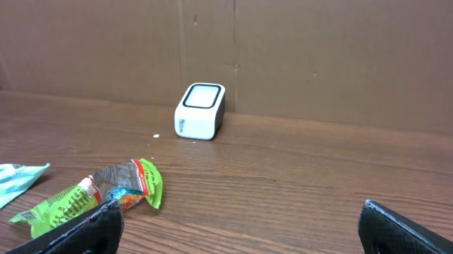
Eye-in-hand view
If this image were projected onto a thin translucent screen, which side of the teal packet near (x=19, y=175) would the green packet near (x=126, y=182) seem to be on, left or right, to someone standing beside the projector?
right
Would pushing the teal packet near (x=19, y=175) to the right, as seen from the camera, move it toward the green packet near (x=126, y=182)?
yes
